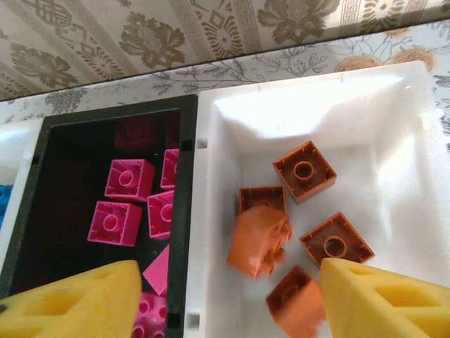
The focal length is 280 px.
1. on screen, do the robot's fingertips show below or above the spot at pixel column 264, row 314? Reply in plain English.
The robot's fingertips appear above the spot at pixel column 264, row 314 in the photo.
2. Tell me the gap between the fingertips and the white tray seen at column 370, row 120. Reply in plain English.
Straight-line range from the fingertips to the white tray seen at column 370, row 120: 13.1 cm.
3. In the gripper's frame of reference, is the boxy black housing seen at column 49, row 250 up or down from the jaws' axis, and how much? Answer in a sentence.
The TCP, moving up or down in the gripper frame to center on the boxy black housing seen at column 49, row 250, needs to go 5.6 cm down.
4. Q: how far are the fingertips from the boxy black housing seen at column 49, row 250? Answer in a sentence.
From the fingertips, the distance to the boxy black housing seen at column 49, row 250 comes to 15.2 cm.
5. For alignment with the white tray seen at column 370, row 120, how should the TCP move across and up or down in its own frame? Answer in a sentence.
In the gripper's own frame, pointing the fingers straight at the white tray seen at column 370, row 120 calls for a shift of 8.7 cm right and 2.8 cm up.
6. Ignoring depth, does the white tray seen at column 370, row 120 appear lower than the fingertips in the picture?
No.
